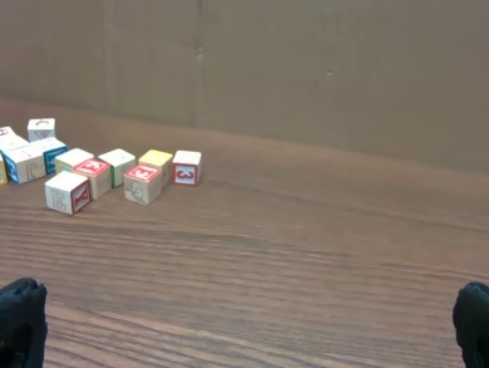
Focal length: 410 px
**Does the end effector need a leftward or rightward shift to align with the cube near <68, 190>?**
Left.

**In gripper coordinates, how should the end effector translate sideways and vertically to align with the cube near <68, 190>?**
Left by 190 millimeters, then down by 126 millimeters.

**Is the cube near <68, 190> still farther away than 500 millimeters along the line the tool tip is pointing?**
Nope.

